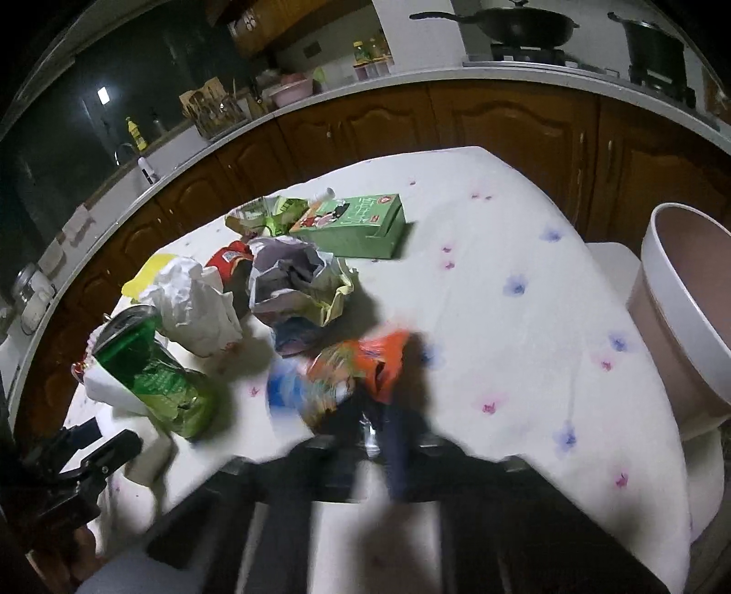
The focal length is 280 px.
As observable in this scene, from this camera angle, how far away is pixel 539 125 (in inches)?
17.94

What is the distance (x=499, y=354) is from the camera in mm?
139

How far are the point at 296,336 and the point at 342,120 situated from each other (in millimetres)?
1033

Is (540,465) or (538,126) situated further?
(538,126)

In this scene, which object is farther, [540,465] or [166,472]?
[166,472]

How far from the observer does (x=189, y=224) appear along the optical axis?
106.6 cm

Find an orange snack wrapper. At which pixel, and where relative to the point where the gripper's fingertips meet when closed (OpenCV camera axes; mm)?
[379,361], offset (3, -15, -3)

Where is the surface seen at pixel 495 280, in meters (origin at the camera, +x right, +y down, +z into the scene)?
(0.081, -0.022, 0.171)

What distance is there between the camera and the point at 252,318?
21.7 centimetres

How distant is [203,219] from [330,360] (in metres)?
1.324

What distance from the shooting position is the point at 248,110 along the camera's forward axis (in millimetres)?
1314

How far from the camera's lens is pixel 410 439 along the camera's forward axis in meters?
0.083

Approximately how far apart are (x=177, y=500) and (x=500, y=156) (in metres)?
0.859

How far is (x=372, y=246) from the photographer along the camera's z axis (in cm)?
21.2

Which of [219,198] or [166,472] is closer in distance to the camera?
[166,472]

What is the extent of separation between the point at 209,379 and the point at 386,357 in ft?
0.455

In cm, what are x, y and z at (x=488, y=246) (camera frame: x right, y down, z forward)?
(8.6, -5.0, 19.1)

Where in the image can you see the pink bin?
(685,310)

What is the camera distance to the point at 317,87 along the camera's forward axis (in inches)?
54.35
